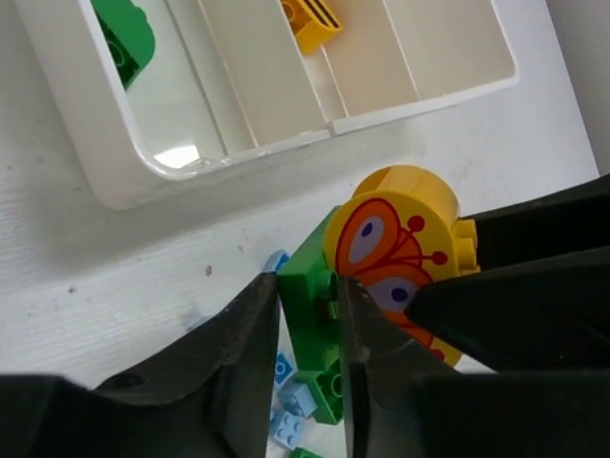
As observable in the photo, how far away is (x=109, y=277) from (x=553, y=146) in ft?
1.66

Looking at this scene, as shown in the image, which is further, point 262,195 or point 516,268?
point 262,195

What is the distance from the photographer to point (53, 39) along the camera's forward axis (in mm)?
220

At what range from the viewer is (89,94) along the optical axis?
0.669 feet

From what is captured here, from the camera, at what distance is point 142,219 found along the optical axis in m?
0.27

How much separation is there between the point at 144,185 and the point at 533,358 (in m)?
0.14

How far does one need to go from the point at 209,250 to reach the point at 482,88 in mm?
196

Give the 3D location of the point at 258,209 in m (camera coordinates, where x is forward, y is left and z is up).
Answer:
(0.314, 0.027, 0.012)

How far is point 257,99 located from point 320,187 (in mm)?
76

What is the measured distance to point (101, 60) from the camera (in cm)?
17.7

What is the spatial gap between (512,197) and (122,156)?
1.321 ft

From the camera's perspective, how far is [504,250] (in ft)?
0.57

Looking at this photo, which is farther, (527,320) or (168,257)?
(168,257)

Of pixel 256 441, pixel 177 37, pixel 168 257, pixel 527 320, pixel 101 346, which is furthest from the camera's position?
pixel 177 37

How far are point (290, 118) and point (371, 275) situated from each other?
157mm

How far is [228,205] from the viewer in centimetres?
30.2

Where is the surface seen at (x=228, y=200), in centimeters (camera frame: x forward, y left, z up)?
(30.3, 4.4, 1.6)

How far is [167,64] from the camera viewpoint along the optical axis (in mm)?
295

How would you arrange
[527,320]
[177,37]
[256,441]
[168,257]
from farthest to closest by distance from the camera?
[177,37] → [168,257] → [527,320] → [256,441]

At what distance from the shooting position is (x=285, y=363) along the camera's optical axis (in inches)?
11.51

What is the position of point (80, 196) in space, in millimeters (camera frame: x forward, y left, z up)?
(255, 108, 16)

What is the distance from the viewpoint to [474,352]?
0.14m
